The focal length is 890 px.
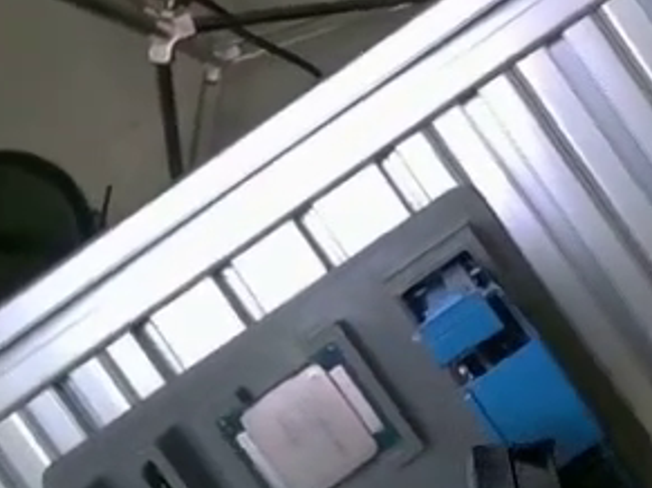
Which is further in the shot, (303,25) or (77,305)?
(303,25)

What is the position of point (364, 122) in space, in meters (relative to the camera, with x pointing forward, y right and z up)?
(0.347, 0.015, 0.048)

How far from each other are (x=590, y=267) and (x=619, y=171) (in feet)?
0.13

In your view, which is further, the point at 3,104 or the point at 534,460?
the point at 3,104

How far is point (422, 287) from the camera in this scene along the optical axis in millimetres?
338

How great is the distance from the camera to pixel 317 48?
1119 mm

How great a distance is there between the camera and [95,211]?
118.7cm

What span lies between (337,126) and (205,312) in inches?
3.52

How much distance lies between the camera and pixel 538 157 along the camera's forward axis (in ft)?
1.11

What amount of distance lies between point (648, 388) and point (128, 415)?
202 mm

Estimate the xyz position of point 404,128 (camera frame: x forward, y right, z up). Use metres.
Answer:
(0.345, 0.031, 0.045)

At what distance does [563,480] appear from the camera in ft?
0.64

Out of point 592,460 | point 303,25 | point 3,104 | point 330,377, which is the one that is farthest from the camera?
point 3,104

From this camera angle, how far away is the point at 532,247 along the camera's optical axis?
1.116 ft

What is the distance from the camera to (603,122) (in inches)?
13.24

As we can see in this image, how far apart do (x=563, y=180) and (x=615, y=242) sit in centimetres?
3.2

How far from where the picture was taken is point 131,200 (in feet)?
3.87

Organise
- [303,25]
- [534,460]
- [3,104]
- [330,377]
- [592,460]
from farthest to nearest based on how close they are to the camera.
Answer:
[3,104] → [303,25] → [330,377] → [592,460] → [534,460]

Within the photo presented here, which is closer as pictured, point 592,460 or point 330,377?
point 592,460

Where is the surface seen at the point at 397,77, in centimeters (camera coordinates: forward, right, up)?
(34.4, 2.8, 6.5)

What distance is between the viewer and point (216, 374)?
0.35 m

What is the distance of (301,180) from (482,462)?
0.672 ft

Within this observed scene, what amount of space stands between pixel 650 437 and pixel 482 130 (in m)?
0.14
